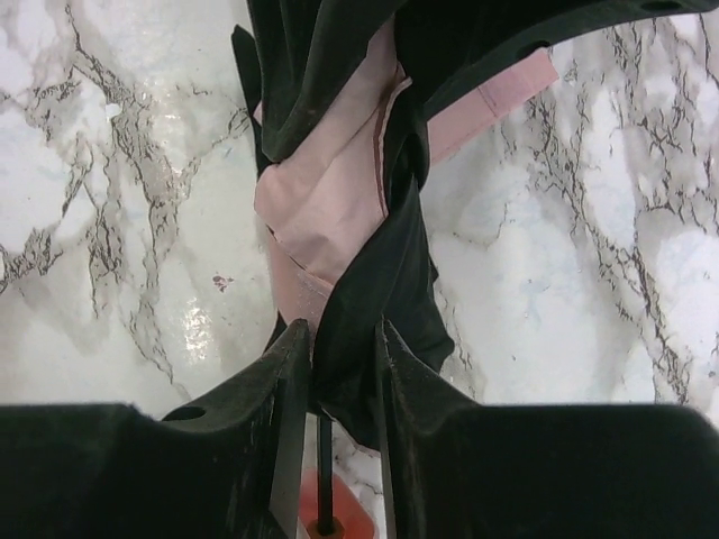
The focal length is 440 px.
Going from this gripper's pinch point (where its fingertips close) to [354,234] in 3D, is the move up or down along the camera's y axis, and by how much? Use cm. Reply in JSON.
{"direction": "up", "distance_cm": 3.1}

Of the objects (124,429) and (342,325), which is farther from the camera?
(342,325)

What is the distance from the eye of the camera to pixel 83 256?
7.11 inches

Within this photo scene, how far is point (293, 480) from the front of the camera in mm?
105

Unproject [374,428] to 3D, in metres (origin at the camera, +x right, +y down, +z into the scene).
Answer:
(0.004, 0.051, 0.144)

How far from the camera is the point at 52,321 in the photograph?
181mm

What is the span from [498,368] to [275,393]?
0.14 meters

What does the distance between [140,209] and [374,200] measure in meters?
0.11

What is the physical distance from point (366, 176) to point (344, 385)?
0.07m

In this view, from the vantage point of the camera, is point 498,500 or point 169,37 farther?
point 169,37

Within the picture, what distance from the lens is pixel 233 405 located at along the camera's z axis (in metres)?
0.08

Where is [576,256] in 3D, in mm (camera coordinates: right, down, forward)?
(101, -7, 207)

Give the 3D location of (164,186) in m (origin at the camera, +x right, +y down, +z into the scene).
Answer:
(-0.083, -0.035, 0.183)

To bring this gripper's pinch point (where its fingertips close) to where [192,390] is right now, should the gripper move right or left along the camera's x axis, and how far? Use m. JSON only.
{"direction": "left", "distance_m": 0.067}

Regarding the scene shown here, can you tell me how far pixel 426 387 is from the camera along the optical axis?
0.291ft

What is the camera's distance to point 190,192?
18.4cm

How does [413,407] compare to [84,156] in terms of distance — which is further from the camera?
[84,156]

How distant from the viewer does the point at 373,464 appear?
20.1 centimetres

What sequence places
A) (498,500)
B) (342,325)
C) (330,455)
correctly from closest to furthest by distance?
(498,500) → (342,325) → (330,455)

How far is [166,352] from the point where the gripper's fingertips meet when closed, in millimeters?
87

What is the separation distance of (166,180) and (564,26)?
0.502ft

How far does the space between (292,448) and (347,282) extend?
0.05m

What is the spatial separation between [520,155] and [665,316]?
10.8cm

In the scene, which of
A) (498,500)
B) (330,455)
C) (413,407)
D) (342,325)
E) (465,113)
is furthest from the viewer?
(465,113)

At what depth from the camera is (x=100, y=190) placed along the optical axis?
0.18 meters

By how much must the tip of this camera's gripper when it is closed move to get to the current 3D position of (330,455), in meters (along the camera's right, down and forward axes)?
(-0.006, 0.049, 0.016)

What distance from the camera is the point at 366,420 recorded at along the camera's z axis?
14.2 centimetres
